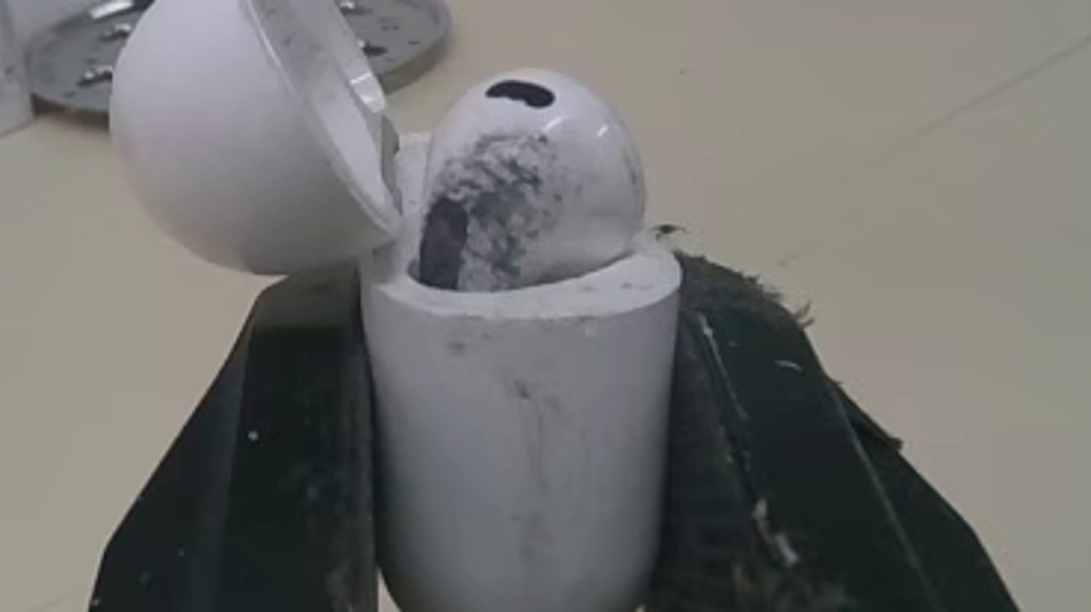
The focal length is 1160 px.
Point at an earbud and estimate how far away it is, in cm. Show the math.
Pixel: (530, 181)
Edge pixels: (427, 181), (643, 181)
Size in the image = 643 - 427 = 216 px
True size: about 1.5 cm
Distance from the camera = focal length * true size / size in the image = 1160 * 1.5 / 216 = 8.1 cm
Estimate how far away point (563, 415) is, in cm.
6.9
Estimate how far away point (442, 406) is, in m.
0.070
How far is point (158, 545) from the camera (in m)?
0.063
